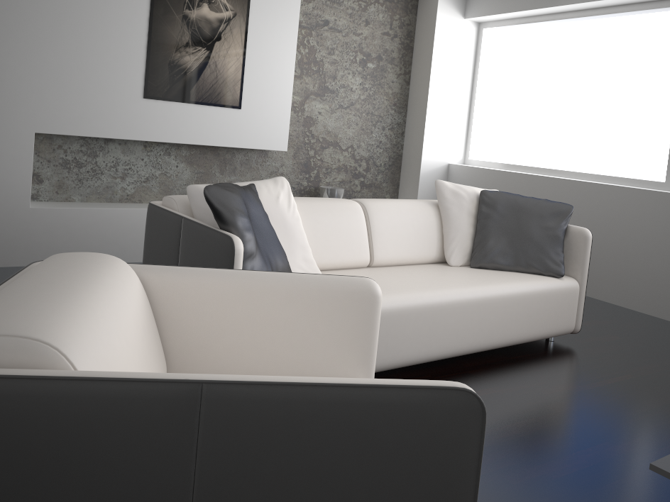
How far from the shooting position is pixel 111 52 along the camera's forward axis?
4.10 meters

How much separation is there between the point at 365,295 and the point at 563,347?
2.19 m

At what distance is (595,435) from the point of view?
2475mm

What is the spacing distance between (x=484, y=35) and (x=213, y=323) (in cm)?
507

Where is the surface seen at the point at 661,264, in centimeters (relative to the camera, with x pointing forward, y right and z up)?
(434, 226, -9)

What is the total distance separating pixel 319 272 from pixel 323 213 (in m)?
0.34

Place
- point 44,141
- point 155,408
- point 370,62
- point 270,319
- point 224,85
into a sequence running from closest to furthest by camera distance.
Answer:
point 155,408 → point 270,319 → point 44,141 → point 224,85 → point 370,62

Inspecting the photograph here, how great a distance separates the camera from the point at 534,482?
2.10 metres

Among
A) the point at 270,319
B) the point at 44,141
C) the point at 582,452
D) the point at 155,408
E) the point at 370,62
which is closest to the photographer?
the point at 155,408

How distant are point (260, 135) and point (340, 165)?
1.04 m

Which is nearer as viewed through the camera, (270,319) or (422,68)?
(270,319)

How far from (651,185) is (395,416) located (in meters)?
4.25

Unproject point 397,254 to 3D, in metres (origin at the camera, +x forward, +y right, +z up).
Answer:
(3.41, 0.34, -0.02)

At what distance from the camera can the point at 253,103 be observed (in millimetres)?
4751

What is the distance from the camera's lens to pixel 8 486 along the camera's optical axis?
37.4 inches

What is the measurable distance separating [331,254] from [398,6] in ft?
11.3

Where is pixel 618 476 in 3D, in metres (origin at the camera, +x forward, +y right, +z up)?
(2.19, 0.95, -0.75)

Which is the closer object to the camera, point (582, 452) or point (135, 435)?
point (135, 435)

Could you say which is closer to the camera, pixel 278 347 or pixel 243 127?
pixel 278 347

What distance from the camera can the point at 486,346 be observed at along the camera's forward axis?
10.2 ft

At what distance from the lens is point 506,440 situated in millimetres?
2364

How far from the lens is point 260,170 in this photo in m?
5.22

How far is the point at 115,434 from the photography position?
962 millimetres
